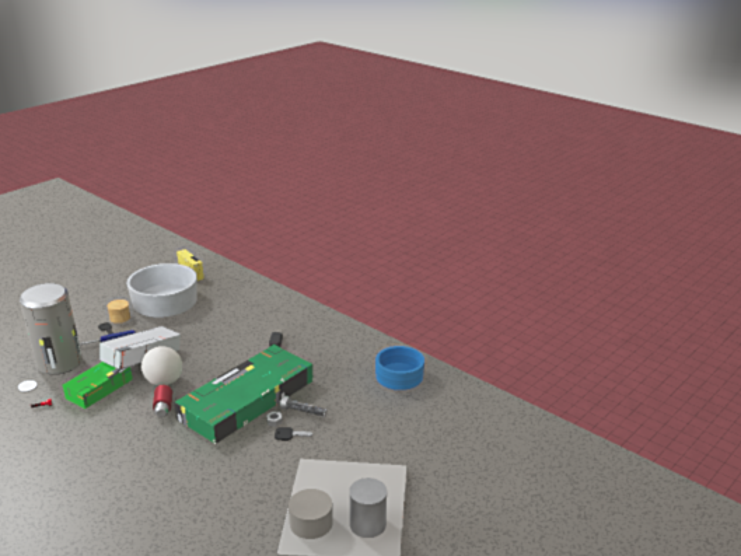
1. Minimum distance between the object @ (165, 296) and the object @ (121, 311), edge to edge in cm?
1.2
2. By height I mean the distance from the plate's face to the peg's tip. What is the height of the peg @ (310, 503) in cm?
3.0
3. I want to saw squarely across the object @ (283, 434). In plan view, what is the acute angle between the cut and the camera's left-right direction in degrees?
88
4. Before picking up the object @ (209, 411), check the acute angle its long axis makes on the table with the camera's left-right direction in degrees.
50
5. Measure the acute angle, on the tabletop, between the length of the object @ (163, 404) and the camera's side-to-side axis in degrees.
81
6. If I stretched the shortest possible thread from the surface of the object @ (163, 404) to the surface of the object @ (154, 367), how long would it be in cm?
0.8
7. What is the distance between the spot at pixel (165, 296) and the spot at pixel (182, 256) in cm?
15.4
